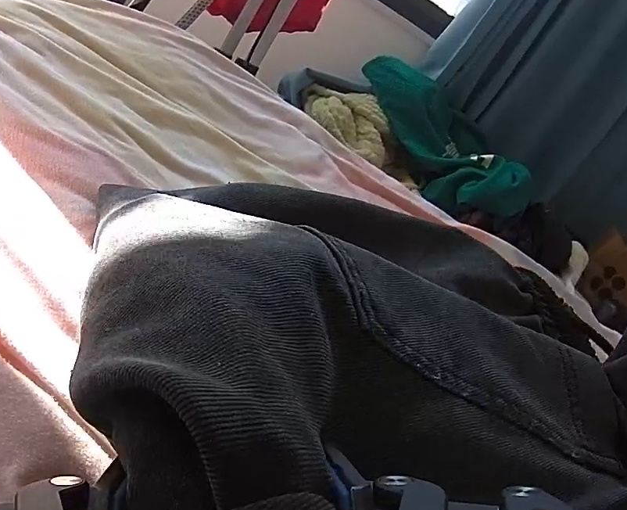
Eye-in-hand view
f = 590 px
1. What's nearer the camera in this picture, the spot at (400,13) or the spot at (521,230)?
The spot at (521,230).
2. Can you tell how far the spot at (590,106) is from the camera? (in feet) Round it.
6 feet.
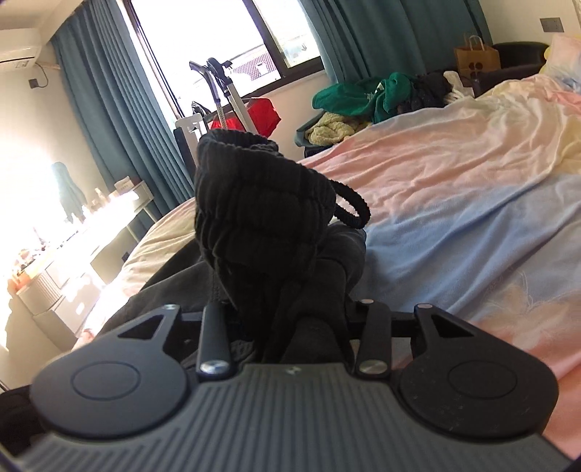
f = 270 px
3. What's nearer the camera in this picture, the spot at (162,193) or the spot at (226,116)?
The spot at (226,116).
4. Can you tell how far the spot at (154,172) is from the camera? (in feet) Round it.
6 feet.
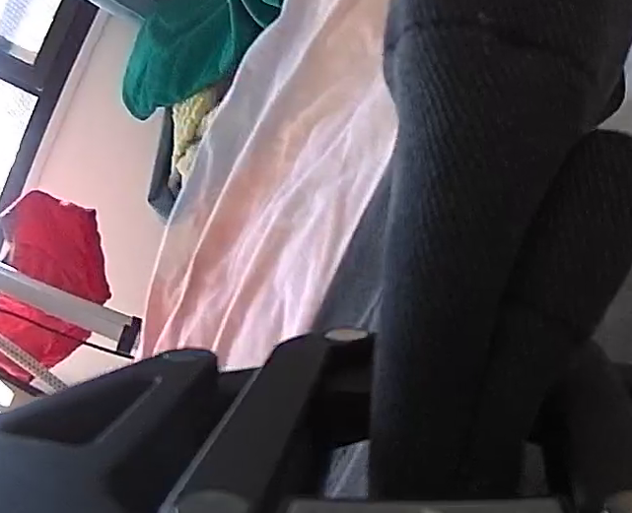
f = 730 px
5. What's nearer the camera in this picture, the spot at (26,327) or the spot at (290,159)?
The spot at (290,159).
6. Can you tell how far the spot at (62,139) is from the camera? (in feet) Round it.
6 feet.
